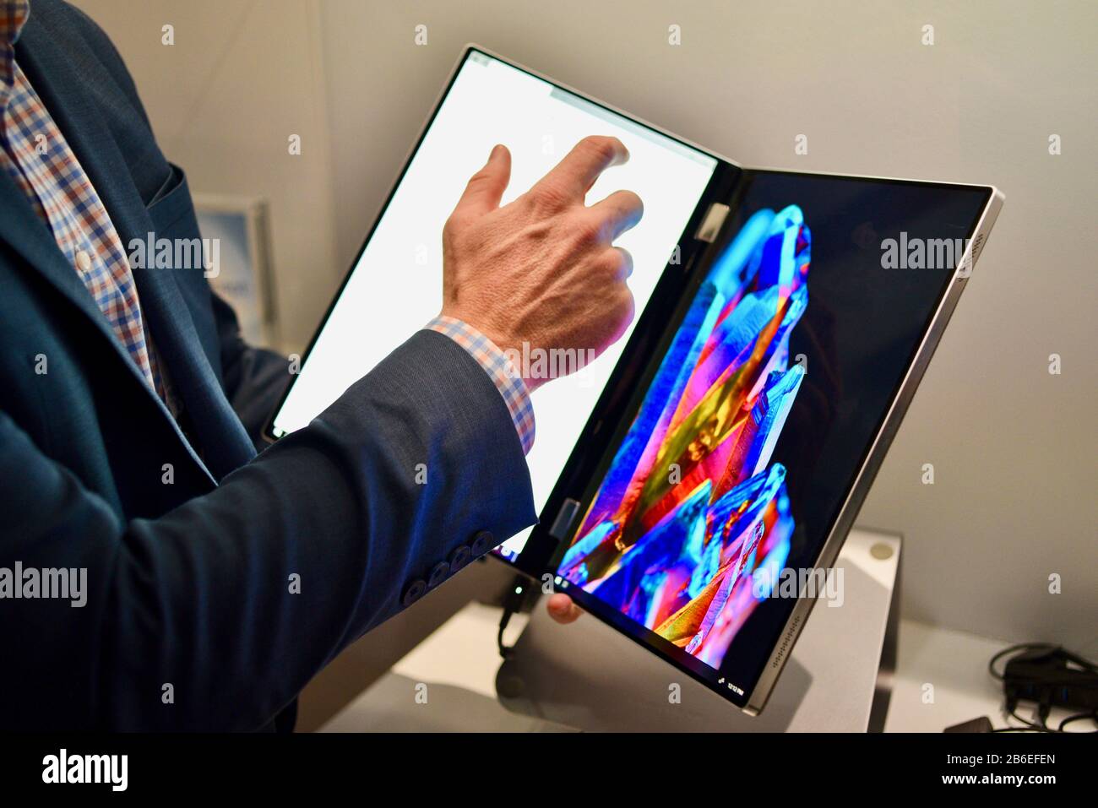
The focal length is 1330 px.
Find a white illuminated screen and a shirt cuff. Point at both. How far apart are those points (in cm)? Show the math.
White illuminated screen: pixel (436, 192), depth ~ 92.5 cm
Shirt cuff: pixel (494, 372), depth ~ 73.3 cm
Gap across the image ~ 13.9 cm
Depth gap = 92.5 - 73.3 = 19.2 cm
Straight-line distance = sqrt(gap across the image**2 + depth gap**2) = sqrt(13.9**2 + 19.2**2) = 23.7 cm
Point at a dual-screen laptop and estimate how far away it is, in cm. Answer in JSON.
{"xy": [691, 370], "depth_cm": 83.8}
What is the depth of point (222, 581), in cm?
66.1
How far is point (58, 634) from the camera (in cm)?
64.3
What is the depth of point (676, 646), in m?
0.795
